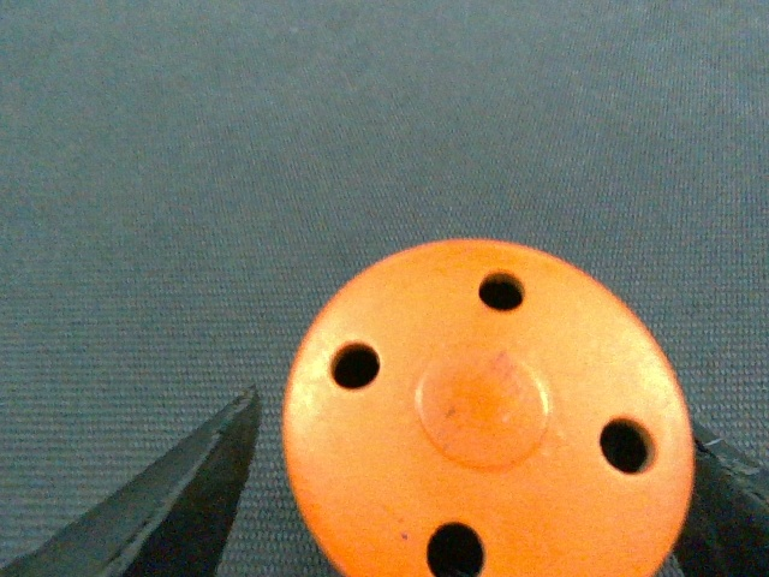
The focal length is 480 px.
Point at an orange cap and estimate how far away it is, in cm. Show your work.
Pixel: (487, 415)
Edges: (284, 408), (685, 408)
Size in pixels = 685 - 284 = 401 px
Actual size ~ 6.0 cm
Depth = focal length * actual size / size in pixels = 480 * 6.0 / 401 = 7.2 cm
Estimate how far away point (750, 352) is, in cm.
13.7
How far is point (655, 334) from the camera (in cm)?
14.1
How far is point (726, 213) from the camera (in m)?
0.164
